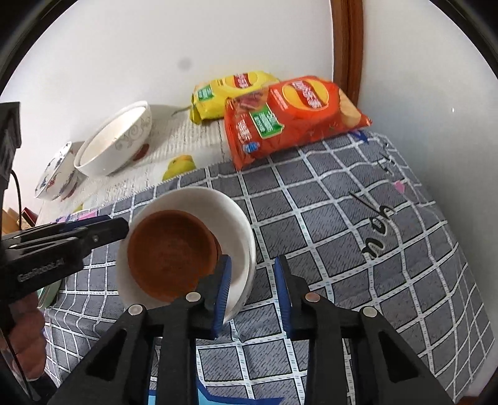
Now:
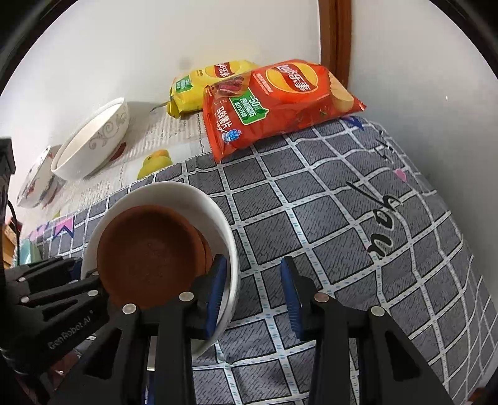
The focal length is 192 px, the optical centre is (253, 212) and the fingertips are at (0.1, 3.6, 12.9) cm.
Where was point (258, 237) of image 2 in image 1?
[271, 236]
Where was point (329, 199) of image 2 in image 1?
[332, 207]
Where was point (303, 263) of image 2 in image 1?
[307, 258]
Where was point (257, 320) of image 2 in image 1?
[267, 304]
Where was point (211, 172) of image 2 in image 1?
[232, 178]
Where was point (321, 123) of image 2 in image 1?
[330, 137]
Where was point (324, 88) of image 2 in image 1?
[334, 106]
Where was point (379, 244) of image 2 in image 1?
[373, 247]
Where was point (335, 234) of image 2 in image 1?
[335, 236]
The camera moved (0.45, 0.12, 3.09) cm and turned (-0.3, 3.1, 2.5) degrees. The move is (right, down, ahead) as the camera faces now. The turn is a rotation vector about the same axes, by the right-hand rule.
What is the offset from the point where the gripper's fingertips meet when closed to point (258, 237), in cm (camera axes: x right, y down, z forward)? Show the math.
Same point in image 1: (271, 236)
Lens distortion: small
With the camera's turn undone = (271, 236) rotated by (0.3, -3.1, -2.5) degrees = (262, 234)
Shift in x = 262 - 258 = 4 px, too small to triangulate
Estimated depth ~ 15.4 cm
Right of the camera = (x - centre x) * depth / focal length = (258 - 253) * 15.4 / 192 = 0.4 cm
Down from the camera = (y - centre y) * depth / focal length = (237 - 212) * 15.4 / 192 = 2.0 cm
Offset = (right, down, depth) - fingertips = (0.4, 2.0, 15.4) - (0.1, 3.6, 12.9) = (0.3, -1.6, 2.5) cm
Would closing now pinch that exact spot? no
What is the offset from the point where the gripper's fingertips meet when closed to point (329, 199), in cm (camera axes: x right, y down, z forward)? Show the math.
Same point in image 1: (332, 207)
Lens distortion: small
With the camera's turn undone = (332, 207) rotated by (0.3, -3.1, -2.5) degrees = (320, 203)
Shift in x = 320 - 329 = -9 px, too small to triangulate
Estimated depth ~ 16.0 cm
Right of the camera ~ 6.7 cm
Down from the camera ~ -1.1 cm
Offset = (right, down, depth) - fingertips = (6.7, -1.1, 16.0) - (0.1, 3.6, 12.9) = (6.6, -4.7, 3.1) cm
Would closing now pinch that exact spot? no
